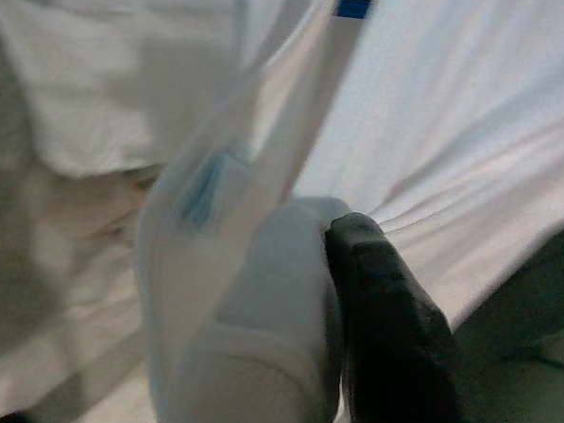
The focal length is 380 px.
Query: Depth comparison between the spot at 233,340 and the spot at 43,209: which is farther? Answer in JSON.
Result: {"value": "spot at 43,209"}
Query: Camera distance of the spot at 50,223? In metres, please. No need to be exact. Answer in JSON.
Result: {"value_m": 0.87}
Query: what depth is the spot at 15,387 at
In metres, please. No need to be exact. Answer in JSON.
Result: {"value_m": 0.65}
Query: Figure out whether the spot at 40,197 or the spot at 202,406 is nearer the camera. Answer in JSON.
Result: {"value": "spot at 202,406"}
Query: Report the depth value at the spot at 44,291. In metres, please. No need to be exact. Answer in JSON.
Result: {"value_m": 0.79}
